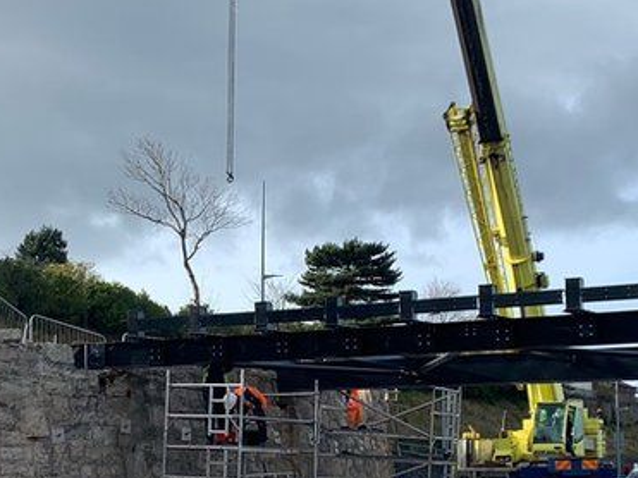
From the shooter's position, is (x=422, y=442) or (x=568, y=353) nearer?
(x=568, y=353)

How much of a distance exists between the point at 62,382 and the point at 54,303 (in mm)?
16376

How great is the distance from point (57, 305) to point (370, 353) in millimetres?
18642

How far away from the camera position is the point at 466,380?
23470mm

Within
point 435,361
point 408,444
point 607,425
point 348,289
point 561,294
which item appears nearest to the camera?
point 561,294

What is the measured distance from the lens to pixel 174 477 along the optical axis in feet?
76.4

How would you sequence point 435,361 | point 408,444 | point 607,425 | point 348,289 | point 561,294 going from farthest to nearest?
point 607,425
point 348,289
point 408,444
point 435,361
point 561,294

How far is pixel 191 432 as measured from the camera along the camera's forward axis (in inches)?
965

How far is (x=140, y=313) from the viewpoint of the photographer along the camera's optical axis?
23530 mm

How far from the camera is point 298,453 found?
25717 mm

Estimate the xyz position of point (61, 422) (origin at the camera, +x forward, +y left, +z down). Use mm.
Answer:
(22599, 3894, 2765)

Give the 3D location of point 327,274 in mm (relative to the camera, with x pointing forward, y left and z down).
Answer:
(55446, -313, 1304)

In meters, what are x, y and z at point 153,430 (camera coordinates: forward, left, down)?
(24.45, 2.69, 3.13)

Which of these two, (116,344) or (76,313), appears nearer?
(116,344)

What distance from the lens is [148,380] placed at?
24.5 meters

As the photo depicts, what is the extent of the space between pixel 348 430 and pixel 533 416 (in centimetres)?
838

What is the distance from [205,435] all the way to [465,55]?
26.3 ft

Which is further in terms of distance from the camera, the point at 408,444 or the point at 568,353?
the point at 408,444

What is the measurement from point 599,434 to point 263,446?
11.6 meters

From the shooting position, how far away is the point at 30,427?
2197cm

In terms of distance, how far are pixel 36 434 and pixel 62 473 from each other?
0.79 m

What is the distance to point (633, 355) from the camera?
69.8 feet

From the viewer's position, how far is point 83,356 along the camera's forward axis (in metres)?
23.1
